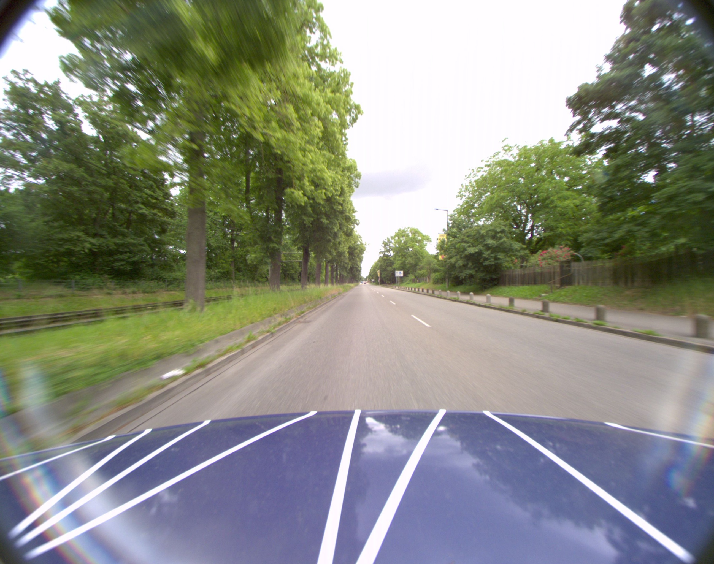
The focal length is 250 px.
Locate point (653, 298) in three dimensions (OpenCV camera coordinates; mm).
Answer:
(12472, 597, 10590)

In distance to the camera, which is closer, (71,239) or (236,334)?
(236,334)

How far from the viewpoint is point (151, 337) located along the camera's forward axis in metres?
4.72

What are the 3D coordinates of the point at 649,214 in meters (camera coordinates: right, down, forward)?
(13.71, -3.33, 11.81)

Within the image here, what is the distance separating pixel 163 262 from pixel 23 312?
44.0 feet

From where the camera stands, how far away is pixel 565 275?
16.4 meters

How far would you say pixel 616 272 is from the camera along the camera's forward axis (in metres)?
13.2

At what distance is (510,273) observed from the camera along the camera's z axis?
72.2ft

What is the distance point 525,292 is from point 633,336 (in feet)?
41.1

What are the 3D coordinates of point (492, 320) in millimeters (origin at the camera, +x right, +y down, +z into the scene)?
(5601, 1483, 10434)

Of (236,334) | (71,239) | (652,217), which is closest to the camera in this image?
(236,334)

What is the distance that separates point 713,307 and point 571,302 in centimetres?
548

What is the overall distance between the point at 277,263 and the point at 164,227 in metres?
17.1

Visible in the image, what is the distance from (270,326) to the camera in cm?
852

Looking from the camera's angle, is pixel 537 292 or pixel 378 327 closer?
pixel 378 327

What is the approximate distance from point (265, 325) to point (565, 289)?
1766 centimetres

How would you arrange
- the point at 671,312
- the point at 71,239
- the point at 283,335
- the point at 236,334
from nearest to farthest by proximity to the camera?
the point at 236,334 → the point at 283,335 → the point at 671,312 → the point at 71,239

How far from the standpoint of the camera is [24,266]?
1642cm

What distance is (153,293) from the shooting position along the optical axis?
2204 centimetres

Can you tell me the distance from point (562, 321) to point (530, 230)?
2589cm

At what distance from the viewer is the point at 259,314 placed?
27.1ft

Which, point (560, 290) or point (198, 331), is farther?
point (560, 290)

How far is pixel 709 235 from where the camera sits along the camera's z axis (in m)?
8.66
